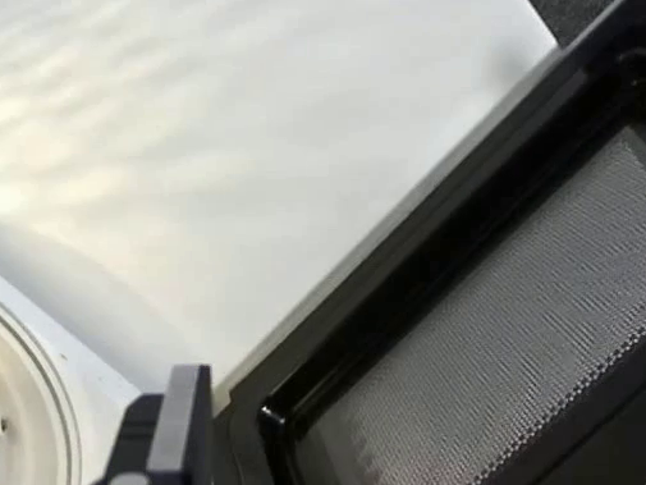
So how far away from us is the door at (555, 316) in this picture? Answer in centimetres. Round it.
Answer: About 37 centimetres.
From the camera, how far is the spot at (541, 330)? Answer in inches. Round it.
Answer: 15 inches, roughly.
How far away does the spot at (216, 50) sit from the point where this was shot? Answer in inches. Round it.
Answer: 17 inches from the camera.
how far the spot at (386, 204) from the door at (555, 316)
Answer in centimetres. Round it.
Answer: Around 15 centimetres, point to point.
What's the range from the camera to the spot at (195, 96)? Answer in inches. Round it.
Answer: Roughly 18 inches.
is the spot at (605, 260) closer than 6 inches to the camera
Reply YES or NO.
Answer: NO
